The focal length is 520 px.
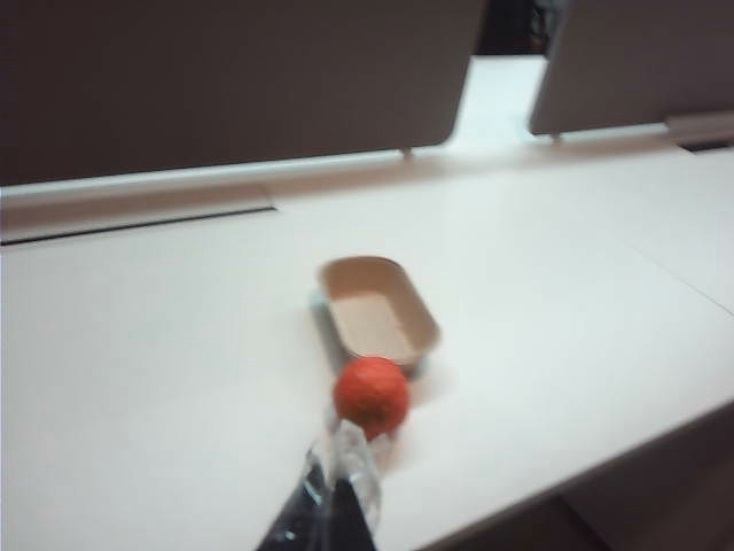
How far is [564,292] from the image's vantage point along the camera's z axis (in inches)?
28.87

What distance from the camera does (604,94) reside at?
1.18 m

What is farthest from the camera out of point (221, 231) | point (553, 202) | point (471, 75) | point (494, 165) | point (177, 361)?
point (471, 75)

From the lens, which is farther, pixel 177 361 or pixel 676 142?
pixel 676 142

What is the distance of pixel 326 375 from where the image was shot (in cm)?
56.0

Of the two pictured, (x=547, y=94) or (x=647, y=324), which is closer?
(x=647, y=324)

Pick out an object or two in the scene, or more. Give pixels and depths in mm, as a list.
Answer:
- lunchbox (380,311): 652 mm

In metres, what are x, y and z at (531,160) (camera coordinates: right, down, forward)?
(0.332, -0.251, 1.119)

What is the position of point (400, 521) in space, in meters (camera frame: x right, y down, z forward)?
(0.020, 0.205, 0.439)

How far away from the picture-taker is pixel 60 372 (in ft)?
1.72

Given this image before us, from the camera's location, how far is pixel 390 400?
0.46m

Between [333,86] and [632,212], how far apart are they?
23.04 inches

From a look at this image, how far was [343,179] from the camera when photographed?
942 millimetres

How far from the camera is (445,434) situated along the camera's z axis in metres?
0.52

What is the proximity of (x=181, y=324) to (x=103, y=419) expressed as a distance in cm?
13.9

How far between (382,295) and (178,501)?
0.33 meters

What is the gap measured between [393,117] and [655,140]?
750 mm

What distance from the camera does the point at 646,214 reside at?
0.96 metres
